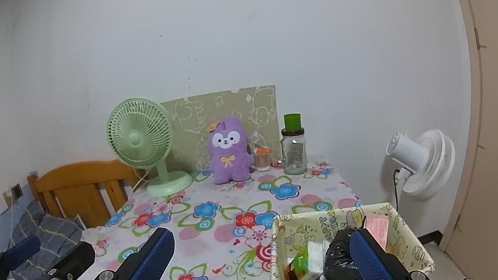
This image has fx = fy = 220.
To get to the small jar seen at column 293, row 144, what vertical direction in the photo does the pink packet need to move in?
up

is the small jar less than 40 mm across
nope

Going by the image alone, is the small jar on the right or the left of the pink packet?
left

